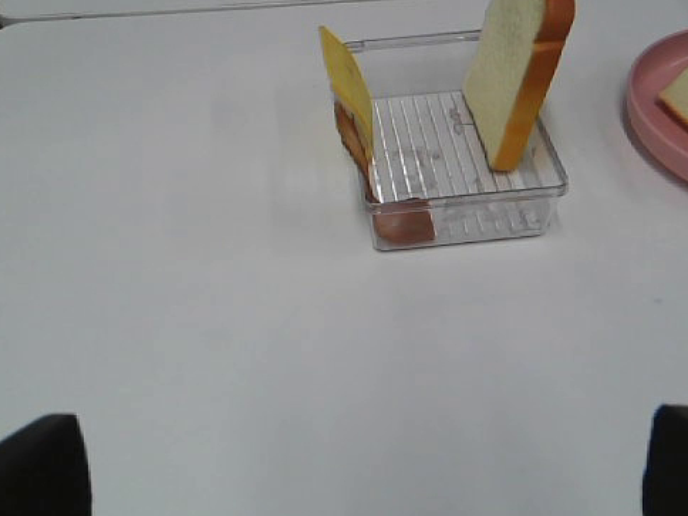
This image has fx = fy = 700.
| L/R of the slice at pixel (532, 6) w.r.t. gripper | right |
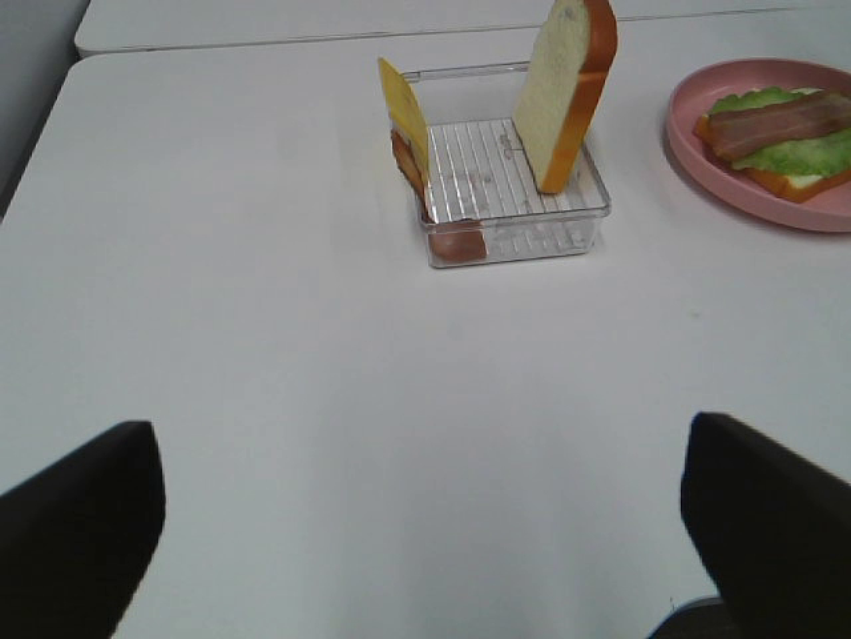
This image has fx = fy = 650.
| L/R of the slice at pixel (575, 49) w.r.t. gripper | right |
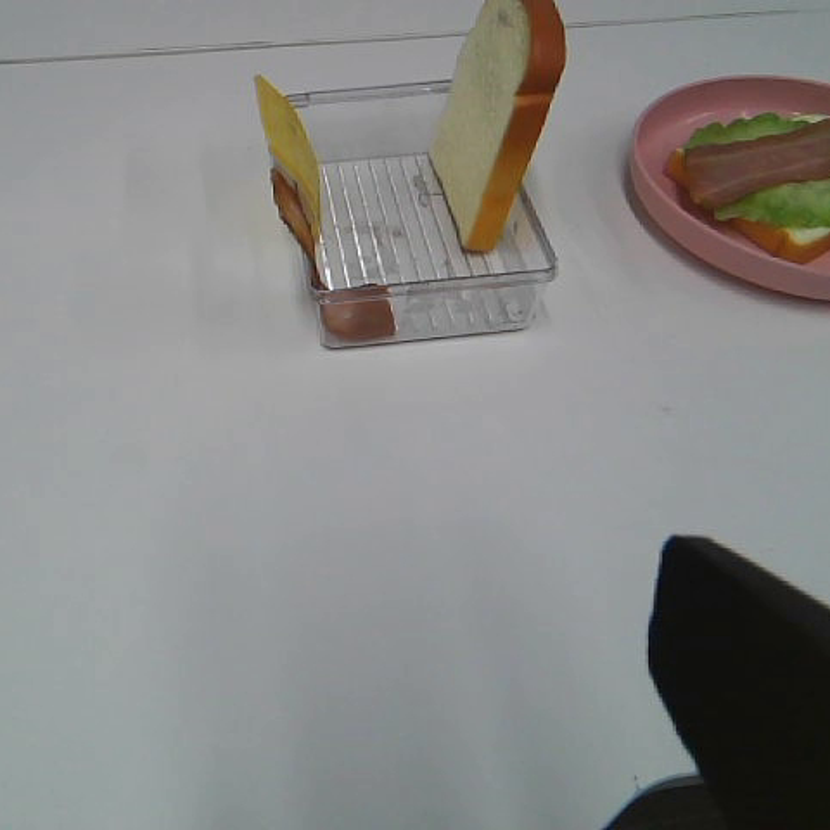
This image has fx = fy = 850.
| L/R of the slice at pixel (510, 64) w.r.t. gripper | right |
